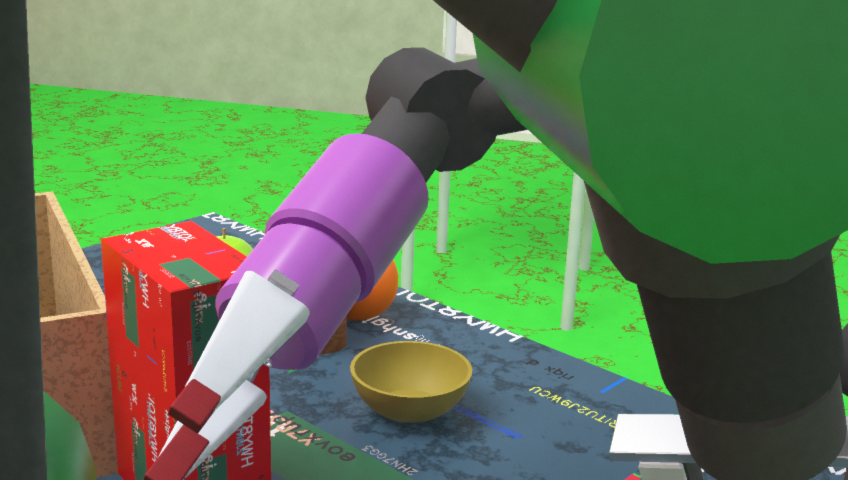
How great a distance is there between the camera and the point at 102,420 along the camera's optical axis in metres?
0.740

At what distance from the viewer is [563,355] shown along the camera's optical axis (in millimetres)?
949

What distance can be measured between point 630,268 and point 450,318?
2.188ft

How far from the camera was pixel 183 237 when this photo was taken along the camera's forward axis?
2.304 ft

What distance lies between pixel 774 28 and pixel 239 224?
0.996m

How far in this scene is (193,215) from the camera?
10.416ft

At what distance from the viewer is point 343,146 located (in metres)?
0.590

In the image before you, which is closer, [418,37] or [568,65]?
[568,65]

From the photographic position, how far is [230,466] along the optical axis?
0.687m

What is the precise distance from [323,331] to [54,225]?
1.466 ft

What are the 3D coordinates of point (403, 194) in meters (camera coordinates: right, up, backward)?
(-0.011, 0.024, -0.581)

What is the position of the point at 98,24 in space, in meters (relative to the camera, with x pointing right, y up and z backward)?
(-1.298, 0.859, -4.441)

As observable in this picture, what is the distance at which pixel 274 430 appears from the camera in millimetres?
818

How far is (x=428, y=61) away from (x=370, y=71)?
11.953 feet

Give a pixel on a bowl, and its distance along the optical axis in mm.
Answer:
(410,378), 880 mm

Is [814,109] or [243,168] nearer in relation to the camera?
[814,109]

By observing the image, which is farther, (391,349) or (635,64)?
(391,349)

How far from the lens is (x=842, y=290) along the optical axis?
2820mm
